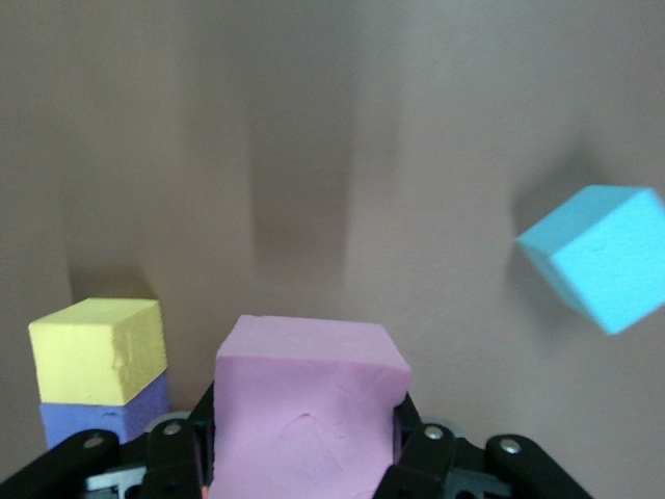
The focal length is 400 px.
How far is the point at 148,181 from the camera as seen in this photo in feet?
0.985

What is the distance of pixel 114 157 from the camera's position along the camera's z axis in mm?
299

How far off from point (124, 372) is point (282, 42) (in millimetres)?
251

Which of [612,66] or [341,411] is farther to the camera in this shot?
[612,66]

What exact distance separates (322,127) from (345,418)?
0.209 m

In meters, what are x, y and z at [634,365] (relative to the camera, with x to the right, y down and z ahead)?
(0.215, 0.080, 0.287)

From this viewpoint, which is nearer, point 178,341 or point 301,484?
point 301,484

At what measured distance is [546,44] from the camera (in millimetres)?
254

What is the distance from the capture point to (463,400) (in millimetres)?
306

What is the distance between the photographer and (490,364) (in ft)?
0.979

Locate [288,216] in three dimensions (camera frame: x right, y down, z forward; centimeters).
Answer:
(-3.5, -2.7, 29.4)

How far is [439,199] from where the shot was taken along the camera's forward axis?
0.918ft

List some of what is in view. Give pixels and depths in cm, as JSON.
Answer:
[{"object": "light blue block", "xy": [602, 271], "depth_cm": 22.3}, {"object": "pink block", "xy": [306, 405], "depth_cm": 12.2}]

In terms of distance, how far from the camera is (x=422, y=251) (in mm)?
288

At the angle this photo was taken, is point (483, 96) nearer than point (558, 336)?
Yes

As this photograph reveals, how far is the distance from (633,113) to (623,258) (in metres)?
0.105

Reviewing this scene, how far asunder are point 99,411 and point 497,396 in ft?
0.940

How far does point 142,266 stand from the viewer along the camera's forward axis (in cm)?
31.4
